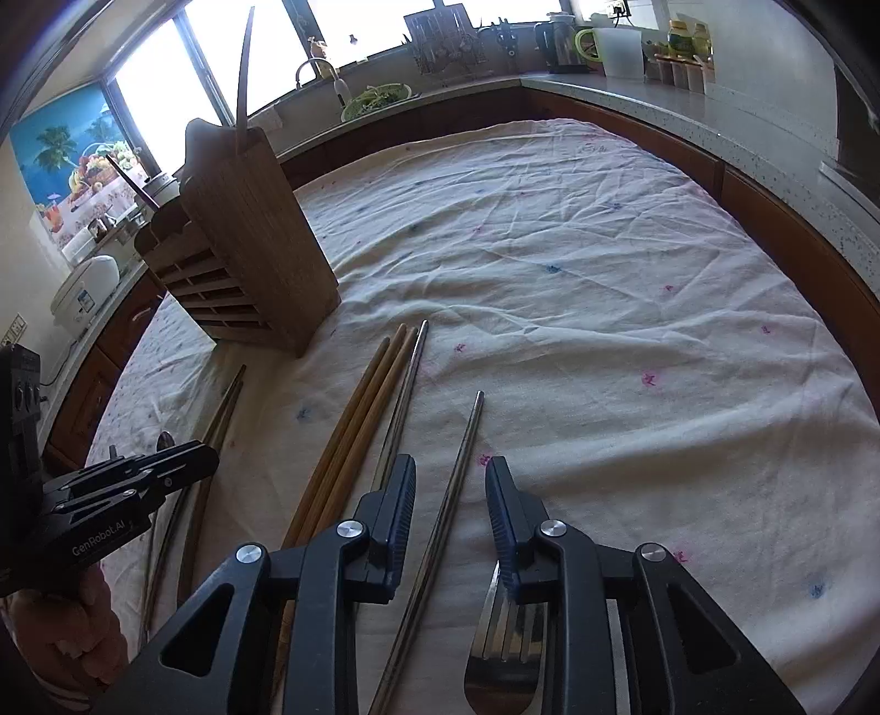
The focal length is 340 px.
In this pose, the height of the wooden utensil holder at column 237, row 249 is 0.126 m.
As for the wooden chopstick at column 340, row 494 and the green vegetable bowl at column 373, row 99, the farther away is the green vegetable bowl.
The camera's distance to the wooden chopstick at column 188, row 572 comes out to 0.131 m.
